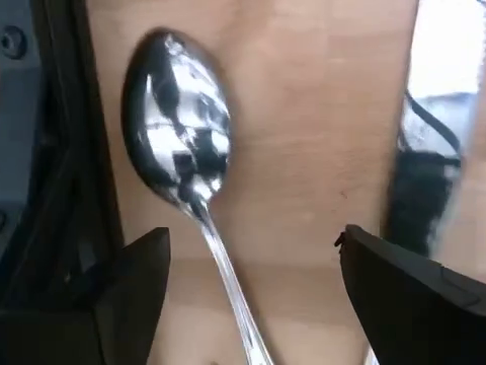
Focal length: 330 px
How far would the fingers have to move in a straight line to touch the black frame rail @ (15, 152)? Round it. Right now, the black frame rail @ (15, 152) is 3 inches from the gripper tips.
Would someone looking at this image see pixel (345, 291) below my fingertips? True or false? True.
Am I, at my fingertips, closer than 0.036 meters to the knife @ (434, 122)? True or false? False
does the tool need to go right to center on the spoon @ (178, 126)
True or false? False
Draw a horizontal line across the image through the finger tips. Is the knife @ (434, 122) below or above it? The knife @ (434, 122) appears above the finger tips in the image.
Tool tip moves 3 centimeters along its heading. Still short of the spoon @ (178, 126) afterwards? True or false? False
